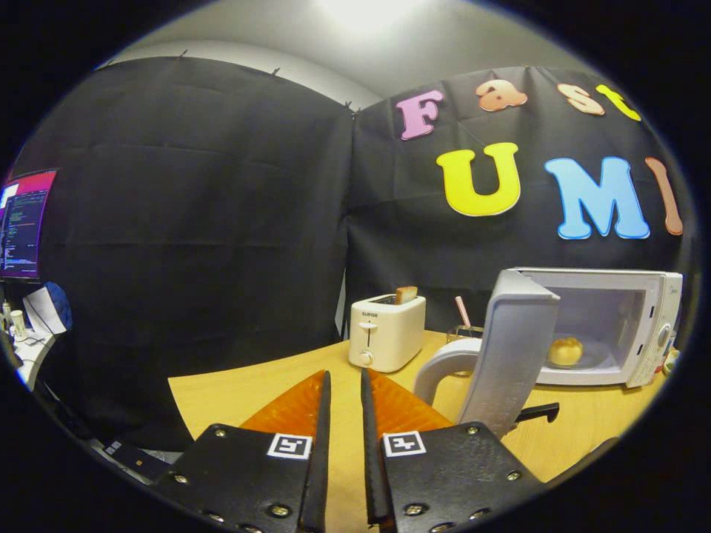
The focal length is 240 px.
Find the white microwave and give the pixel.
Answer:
(635,333)

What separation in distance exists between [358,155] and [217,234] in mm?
745

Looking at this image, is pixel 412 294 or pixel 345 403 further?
pixel 412 294

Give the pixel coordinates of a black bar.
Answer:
(535, 412)

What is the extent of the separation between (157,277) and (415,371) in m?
0.742

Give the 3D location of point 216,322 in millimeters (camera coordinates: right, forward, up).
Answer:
(-438, 658, -199)

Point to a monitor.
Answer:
(19, 226)

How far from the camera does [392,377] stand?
0.435 m

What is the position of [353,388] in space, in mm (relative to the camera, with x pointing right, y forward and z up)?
(-1, 385, -250)

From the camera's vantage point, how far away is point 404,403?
0.098 metres

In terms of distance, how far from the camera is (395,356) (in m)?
0.434

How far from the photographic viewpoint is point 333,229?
0.968 m

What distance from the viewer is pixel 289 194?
84.0cm

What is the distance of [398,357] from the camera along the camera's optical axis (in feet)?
1.442

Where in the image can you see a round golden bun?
[565, 352]

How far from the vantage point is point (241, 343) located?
70.7cm

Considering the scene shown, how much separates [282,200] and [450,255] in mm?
619

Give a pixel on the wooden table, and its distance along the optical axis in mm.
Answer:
(235, 400), 299 mm

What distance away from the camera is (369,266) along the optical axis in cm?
95.5

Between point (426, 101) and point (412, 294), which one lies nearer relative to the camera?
point (412, 294)

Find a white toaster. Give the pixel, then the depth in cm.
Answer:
[387, 332], 43.1 cm

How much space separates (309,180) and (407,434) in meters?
0.972
